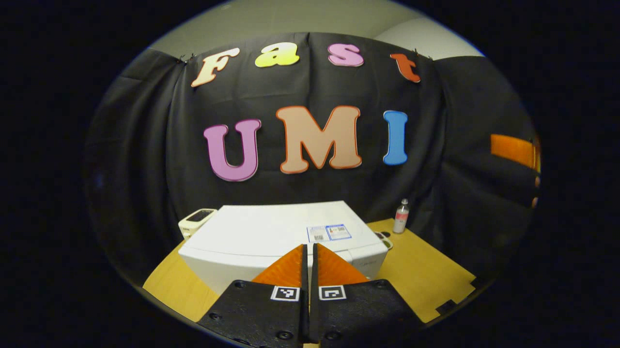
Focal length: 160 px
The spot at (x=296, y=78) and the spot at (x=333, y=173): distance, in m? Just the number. 0.523
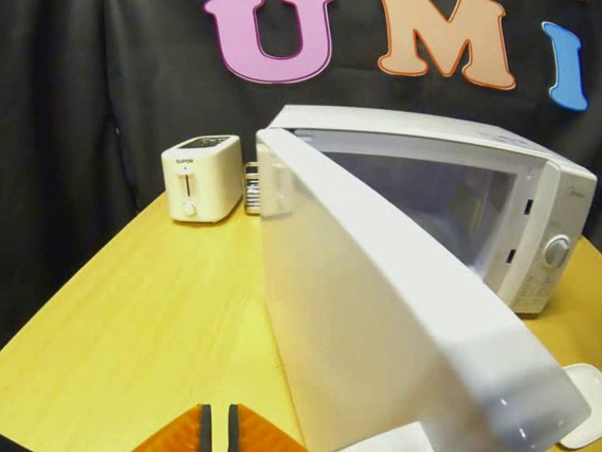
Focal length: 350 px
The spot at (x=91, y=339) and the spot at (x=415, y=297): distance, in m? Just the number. 0.396
